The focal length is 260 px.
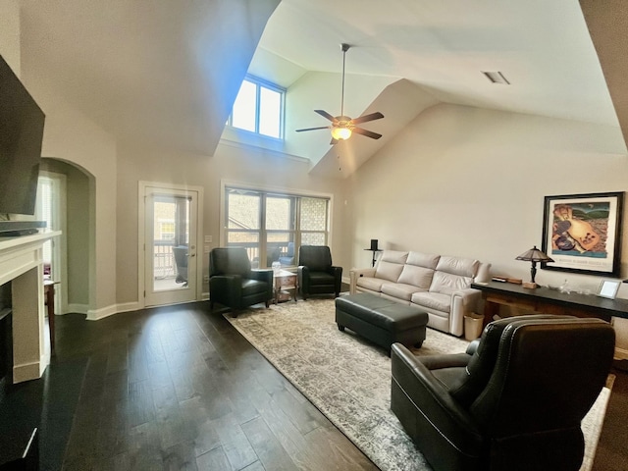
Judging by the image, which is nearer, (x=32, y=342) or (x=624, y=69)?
(x=624, y=69)

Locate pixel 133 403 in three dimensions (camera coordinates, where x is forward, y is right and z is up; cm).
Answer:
(202, -141, -131)

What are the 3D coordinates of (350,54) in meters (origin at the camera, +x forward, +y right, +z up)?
(3.64, 0.52, 2.54)

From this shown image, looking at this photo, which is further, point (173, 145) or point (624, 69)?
point (173, 145)

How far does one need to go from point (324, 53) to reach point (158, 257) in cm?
422

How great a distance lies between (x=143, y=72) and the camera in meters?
2.95

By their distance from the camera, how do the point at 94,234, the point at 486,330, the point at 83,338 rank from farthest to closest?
the point at 94,234, the point at 83,338, the point at 486,330

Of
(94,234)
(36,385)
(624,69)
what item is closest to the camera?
(624,69)

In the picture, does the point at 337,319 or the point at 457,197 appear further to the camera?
the point at 457,197

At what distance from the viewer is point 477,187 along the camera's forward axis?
14.3ft

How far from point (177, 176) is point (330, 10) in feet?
10.9

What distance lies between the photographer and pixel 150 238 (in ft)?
14.0

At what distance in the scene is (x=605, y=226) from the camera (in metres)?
3.13

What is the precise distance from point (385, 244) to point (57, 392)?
213 inches

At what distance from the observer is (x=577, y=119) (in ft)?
10.8

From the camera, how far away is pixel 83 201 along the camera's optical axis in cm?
375

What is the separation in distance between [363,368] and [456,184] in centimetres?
364

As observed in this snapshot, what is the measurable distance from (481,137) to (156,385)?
17.9 feet

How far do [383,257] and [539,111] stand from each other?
325 cm

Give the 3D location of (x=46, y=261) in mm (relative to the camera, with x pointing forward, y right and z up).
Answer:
(3746, -3867, -376)

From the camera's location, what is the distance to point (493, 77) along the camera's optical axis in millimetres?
2846

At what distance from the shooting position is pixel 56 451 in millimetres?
1576

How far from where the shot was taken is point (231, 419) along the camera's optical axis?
6.21ft
